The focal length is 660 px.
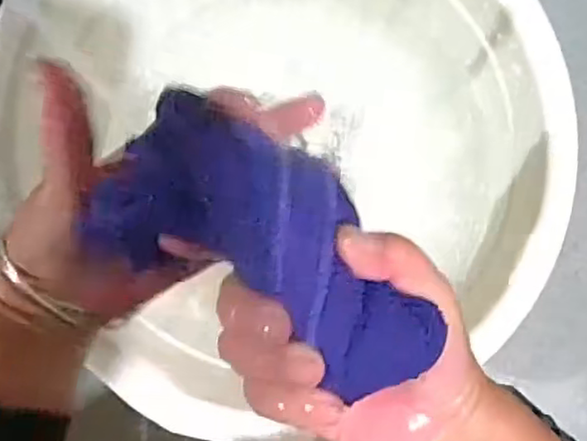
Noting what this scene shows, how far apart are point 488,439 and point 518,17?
0.932 feet

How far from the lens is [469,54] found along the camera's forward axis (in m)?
0.484

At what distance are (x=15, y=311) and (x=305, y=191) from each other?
149mm

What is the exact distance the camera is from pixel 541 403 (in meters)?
0.542

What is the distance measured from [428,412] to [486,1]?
11.52 inches

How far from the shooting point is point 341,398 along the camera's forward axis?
0.245m

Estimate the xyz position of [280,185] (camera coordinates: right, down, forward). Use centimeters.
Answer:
(-0.3, -1.2, 24.1)

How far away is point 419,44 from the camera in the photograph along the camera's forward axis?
514mm

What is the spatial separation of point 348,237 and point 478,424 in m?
0.106

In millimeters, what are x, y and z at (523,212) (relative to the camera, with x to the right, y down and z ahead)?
(166, -6, 447)

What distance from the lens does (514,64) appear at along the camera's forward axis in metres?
0.438

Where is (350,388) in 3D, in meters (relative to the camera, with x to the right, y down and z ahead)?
(0.023, 0.063, 0.245)

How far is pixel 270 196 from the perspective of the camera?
240 mm

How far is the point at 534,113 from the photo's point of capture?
43.3 cm

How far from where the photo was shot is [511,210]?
1.513ft

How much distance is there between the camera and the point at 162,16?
19.62 inches

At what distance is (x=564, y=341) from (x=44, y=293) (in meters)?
0.424

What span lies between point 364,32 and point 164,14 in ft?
0.493
